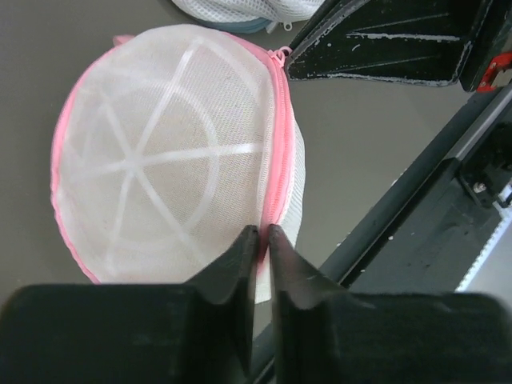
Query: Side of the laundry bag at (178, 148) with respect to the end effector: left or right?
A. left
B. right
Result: A
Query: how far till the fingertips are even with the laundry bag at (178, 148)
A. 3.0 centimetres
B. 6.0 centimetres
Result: A
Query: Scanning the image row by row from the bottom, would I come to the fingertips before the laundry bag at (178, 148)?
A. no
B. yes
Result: B
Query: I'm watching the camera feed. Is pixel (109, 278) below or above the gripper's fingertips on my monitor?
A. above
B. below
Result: B
